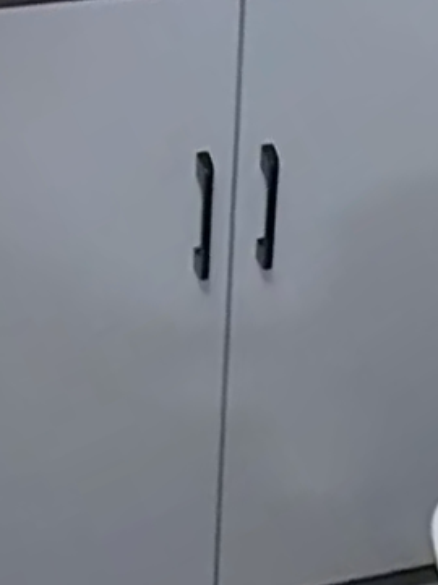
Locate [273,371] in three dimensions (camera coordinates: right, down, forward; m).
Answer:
(0.051, 0.075, 1.006)

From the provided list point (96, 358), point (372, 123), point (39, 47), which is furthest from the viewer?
point (96, 358)

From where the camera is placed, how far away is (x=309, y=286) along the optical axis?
0.931 metres

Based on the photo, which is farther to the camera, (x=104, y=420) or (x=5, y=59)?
(x=104, y=420)

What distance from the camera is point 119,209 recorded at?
0.866 metres

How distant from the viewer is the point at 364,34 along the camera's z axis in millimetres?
757

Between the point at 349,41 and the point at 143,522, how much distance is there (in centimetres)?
62.0

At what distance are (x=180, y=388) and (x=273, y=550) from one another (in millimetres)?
283

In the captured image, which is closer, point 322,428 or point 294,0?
point 294,0

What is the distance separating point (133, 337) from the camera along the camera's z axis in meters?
0.967

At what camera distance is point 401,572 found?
1292mm

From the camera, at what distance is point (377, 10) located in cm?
74.7

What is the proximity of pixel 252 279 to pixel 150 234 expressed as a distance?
98 millimetres

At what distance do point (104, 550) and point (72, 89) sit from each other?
0.588m

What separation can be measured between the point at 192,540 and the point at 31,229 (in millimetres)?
441

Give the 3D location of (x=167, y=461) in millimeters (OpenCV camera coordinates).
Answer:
(-54, 174, 1098)

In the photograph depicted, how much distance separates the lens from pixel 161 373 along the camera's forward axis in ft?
3.295

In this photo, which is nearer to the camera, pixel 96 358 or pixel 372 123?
pixel 372 123

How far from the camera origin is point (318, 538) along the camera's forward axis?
1194 mm

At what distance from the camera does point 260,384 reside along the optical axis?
1.019 meters

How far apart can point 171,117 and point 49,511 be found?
0.531m

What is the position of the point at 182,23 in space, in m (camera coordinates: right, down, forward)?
(-0.025, -0.189, 0.716)

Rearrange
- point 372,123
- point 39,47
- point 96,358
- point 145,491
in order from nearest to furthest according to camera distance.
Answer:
point 39,47, point 372,123, point 96,358, point 145,491
